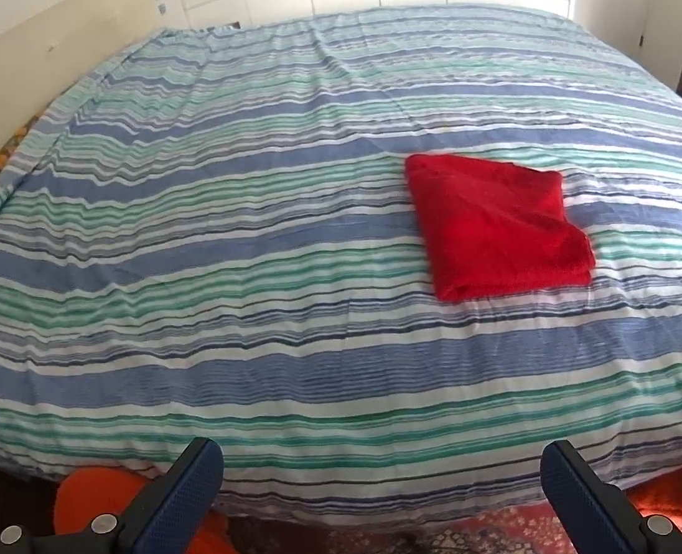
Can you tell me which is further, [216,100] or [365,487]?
[216,100]

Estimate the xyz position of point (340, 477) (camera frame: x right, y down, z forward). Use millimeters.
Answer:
(-4, 159, 278)

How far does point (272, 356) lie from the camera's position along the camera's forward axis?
0.363 m

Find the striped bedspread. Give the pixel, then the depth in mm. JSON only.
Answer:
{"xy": [197, 268], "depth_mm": 472}

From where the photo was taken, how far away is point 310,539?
618 mm

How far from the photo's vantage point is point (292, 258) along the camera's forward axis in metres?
0.453

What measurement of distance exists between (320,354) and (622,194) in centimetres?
48.1

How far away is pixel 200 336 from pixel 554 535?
2.343 ft

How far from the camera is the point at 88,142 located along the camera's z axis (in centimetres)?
68.8

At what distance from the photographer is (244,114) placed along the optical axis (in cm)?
75.7

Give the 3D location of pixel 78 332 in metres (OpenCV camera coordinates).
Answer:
(-0.366, 0.060, 0.439)

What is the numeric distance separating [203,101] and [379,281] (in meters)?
0.753

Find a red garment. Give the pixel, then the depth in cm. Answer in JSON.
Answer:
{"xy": [499, 225], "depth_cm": 37.4}

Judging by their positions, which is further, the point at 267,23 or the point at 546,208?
the point at 267,23

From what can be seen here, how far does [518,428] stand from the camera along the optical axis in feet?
0.895

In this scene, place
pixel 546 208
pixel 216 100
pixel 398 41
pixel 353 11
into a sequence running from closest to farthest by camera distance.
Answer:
pixel 546 208
pixel 216 100
pixel 398 41
pixel 353 11

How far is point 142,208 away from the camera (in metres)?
0.595

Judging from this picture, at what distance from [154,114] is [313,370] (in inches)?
32.64

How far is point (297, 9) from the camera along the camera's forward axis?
1.884 metres
